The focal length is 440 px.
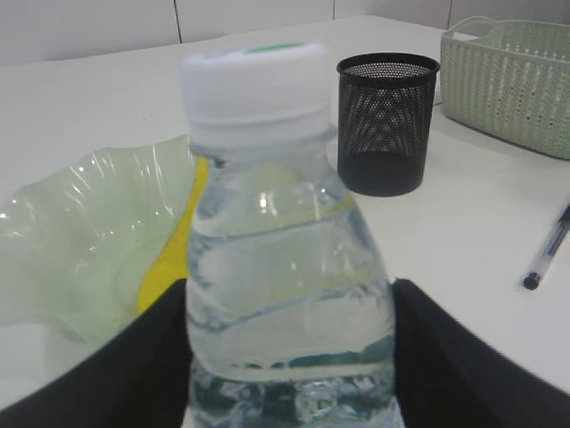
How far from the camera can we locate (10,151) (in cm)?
48.4

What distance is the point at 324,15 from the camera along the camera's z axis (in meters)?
1.110

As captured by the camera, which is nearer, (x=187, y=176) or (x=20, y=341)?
(x=20, y=341)

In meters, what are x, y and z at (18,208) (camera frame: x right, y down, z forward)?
(-0.172, 0.005, 0.284)

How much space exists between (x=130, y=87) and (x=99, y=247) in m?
0.405

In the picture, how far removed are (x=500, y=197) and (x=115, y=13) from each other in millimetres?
809

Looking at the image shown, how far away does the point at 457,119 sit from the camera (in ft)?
1.721

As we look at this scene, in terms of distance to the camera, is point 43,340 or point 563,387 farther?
point 43,340

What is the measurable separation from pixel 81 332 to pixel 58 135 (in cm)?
34.7

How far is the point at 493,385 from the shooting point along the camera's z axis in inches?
2.84

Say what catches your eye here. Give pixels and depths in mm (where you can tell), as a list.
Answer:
- water bottle (285, 267)
- pale green plate (79, 233): 312 mm
- banana (164, 267): 254 mm

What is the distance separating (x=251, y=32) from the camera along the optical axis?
1.022m

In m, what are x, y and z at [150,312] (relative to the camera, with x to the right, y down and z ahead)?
(-0.031, 0.025, 0.099)

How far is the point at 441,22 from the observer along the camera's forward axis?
130.2 centimetres

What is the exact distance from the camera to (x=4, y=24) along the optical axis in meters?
0.801

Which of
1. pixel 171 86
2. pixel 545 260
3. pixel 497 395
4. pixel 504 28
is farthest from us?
pixel 171 86

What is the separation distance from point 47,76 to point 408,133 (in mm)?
614

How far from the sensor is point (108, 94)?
2.087ft
